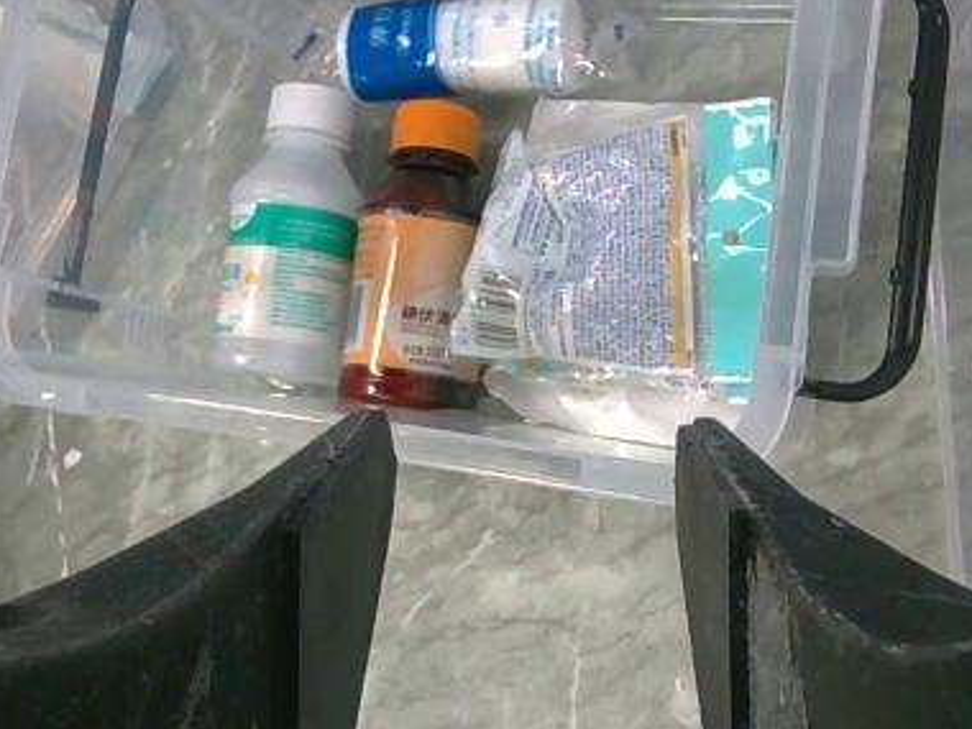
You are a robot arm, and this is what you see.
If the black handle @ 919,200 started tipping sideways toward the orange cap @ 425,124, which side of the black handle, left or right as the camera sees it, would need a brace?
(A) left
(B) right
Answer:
A
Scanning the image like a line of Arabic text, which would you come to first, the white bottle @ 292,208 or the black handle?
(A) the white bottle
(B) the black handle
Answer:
B
